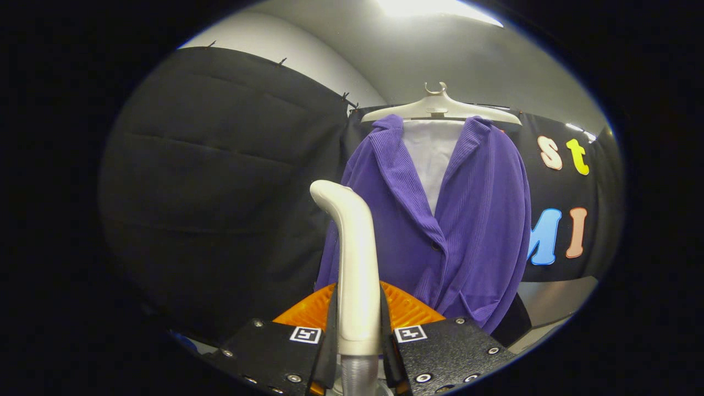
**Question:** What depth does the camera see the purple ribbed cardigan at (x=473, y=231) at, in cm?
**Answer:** ~21.0 cm

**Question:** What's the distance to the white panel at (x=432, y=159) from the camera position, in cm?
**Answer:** ~28.2 cm

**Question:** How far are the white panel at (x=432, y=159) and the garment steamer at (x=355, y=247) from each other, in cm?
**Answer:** ~23.4 cm

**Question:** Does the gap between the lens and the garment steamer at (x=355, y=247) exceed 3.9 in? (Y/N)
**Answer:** Y

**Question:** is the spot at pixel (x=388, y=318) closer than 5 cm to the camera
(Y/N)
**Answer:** N

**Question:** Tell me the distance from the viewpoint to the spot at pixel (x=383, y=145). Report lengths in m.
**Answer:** ~0.281 m

